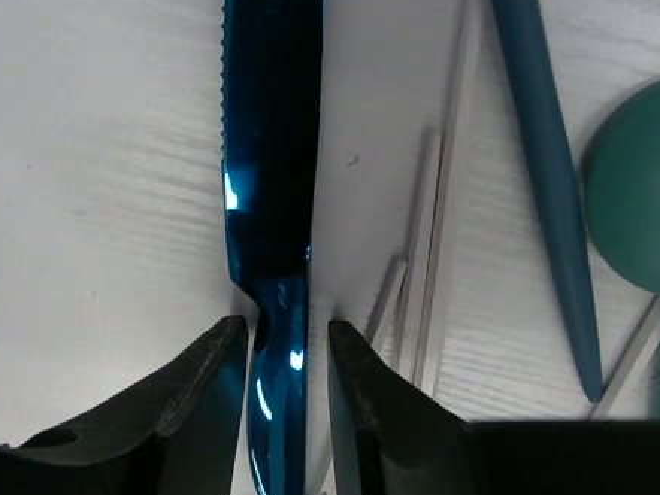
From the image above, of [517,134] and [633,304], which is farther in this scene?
[633,304]

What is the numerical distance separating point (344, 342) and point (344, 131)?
0.043 m

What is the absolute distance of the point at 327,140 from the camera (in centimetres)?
12.1

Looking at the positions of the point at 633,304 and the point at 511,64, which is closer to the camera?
the point at 511,64

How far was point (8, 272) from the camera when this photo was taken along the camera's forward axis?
14.3cm

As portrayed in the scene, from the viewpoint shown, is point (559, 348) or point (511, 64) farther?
point (559, 348)

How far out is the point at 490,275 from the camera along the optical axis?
137mm

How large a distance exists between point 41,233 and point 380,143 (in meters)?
0.083

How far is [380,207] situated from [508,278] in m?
0.035

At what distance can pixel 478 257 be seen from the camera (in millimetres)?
134

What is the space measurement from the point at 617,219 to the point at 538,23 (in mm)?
43

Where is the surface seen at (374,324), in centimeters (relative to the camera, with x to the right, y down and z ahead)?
(1.1, 1.9, 14.5)

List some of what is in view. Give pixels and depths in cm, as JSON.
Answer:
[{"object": "glossy blue knife", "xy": [276, 121], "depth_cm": 11.9}, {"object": "blue-grey handle", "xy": [538, 121], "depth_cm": 11.3}]

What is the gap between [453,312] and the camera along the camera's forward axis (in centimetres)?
14.3

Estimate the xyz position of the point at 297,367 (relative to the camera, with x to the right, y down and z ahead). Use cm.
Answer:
(-0.8, 3.1, 15.1)

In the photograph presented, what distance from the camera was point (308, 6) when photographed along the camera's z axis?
107 millimetres

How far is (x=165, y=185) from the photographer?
12.8cm

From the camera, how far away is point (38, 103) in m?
0.120
